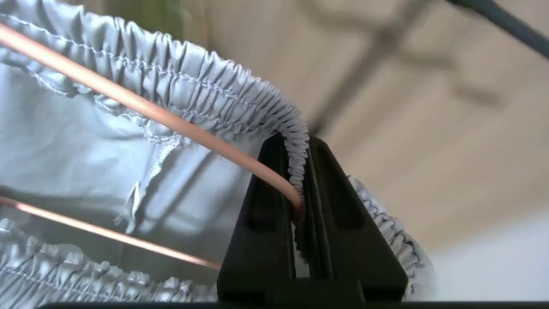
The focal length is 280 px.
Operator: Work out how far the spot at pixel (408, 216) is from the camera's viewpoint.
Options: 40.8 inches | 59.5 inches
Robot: 40.8 inches
